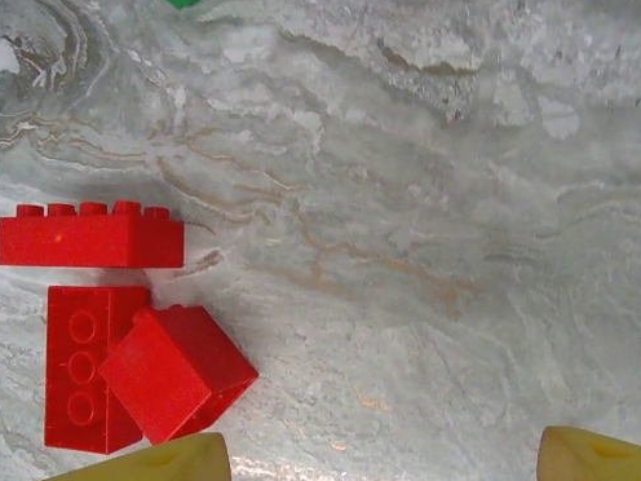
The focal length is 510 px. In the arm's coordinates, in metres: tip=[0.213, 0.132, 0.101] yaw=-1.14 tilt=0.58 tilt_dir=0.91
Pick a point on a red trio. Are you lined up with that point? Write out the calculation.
Red trio: pixel (89, 235)
Where the gripper would land: (457, 380)
Offset right in the image ≈ -0.128 m
Offset up in the image ≈ 0.054 m
Image right, in the arm's axes = (cos(yaw), sin(yaw)) = (cos(-1.14), sin(-1.14)) = (0.418, -0.909)
Image up, in the arm's axes = (-sin(yaw), cos(yaw)) = (0.909, 0.418)
Move = offset right · image right + offset up · image up = -0.128 · (0.418, -0.909) + 0.054 · (0.909, 0.418) = (-0.004, 0.139) m
Goal = tip + move = (0.213, 0.132) + (-0.004, 0.139) = (0.209, 0.271) m
Length of the move = √((-0.004)² + 0.139²) = 0.139 m
Lined up (within 0.02 m)? 0.139 ≥ 0.02, so no
